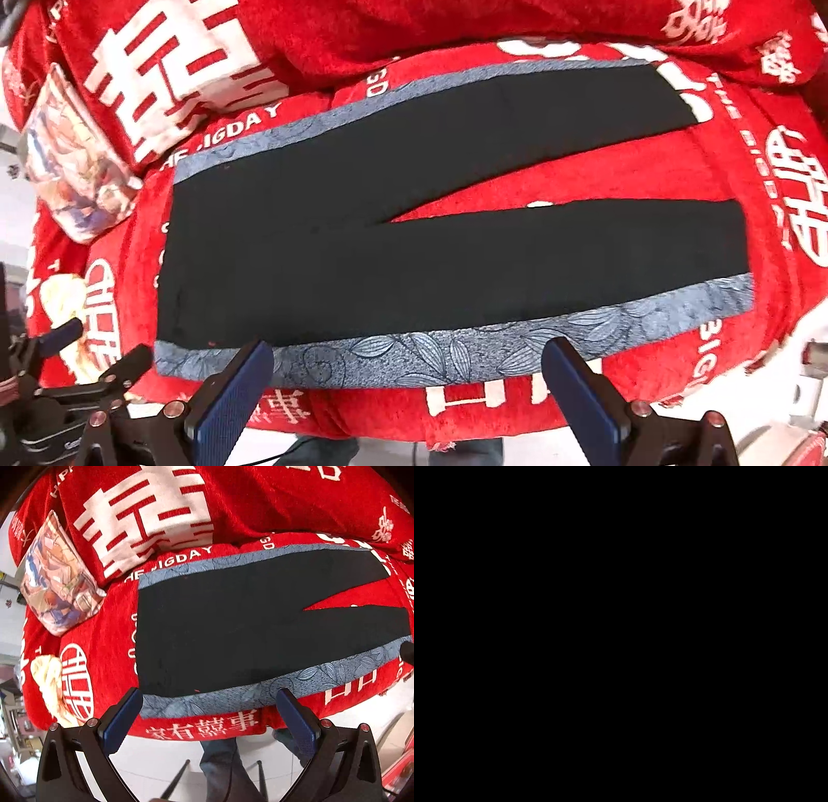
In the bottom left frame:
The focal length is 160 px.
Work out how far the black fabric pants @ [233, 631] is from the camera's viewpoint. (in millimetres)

301

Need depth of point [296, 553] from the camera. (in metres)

0.324

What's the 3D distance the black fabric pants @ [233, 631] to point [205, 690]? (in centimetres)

12.0

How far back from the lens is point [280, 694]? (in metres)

0.102

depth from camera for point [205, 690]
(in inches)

11.1

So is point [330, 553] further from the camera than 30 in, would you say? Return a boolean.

False

